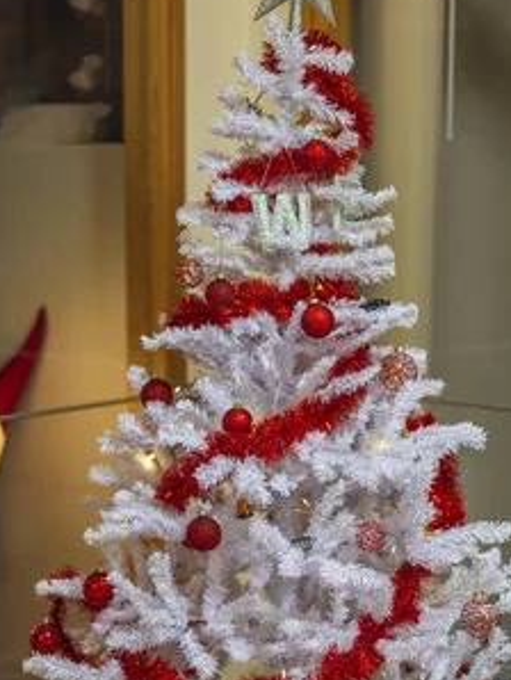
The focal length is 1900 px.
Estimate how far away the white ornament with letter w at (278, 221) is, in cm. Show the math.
Edge pixels: (252, 214), (312, 214)
Physical size ≈ 10.9 cm
Size in the image = 312 - 252 = 60 px
Distance = focal length · physical size / size in the image = 1900 · 10.9 / 60 = 345.2 cm
